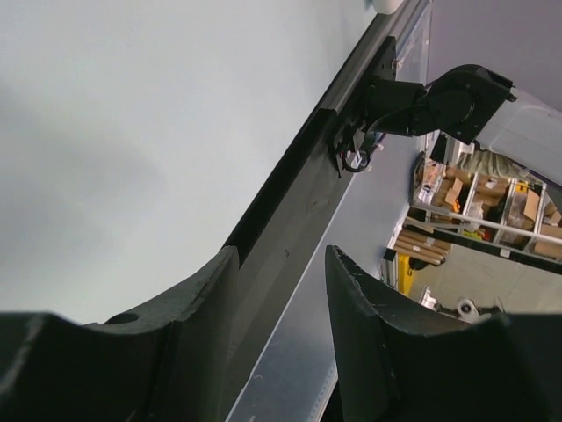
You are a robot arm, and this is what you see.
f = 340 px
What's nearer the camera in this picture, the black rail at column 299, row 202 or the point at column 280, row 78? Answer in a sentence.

The point at column 280, row 78 is nearer.

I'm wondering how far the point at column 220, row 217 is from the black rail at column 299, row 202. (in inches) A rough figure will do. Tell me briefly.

5 inches or so.

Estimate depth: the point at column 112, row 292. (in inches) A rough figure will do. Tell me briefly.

Looks like 7 inches.

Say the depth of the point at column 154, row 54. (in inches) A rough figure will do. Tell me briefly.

About 7 inches from the camera.

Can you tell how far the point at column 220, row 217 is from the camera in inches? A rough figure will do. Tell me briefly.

Estimated at 10 inches.

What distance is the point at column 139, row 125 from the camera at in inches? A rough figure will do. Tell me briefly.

7 inches from the camera.

